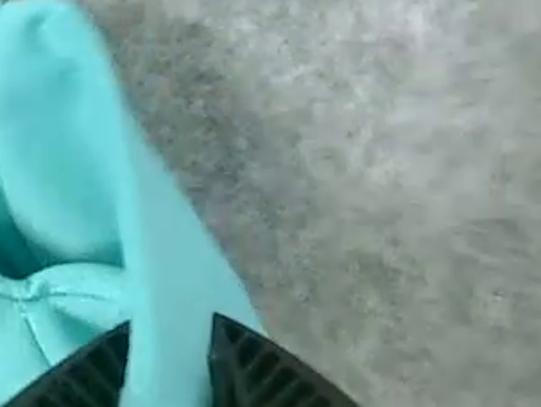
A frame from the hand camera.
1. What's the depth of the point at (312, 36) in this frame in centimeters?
18.1 cm.
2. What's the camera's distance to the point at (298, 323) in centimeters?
18.9 cm.
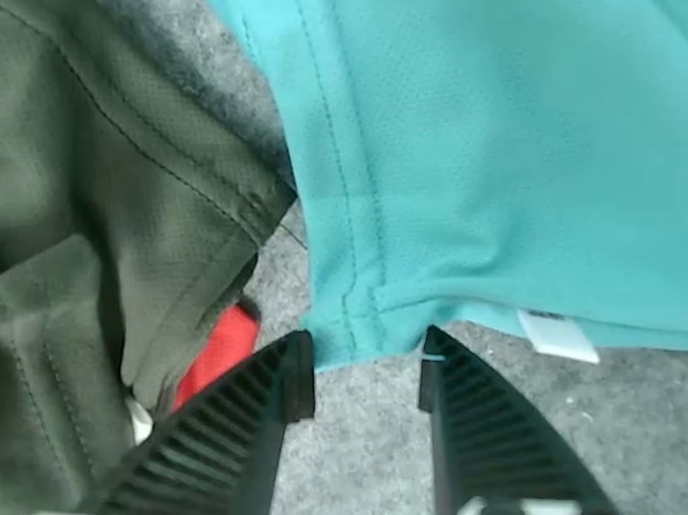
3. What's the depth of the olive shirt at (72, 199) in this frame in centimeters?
13.1 cm.
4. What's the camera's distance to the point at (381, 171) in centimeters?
13.4 cm.
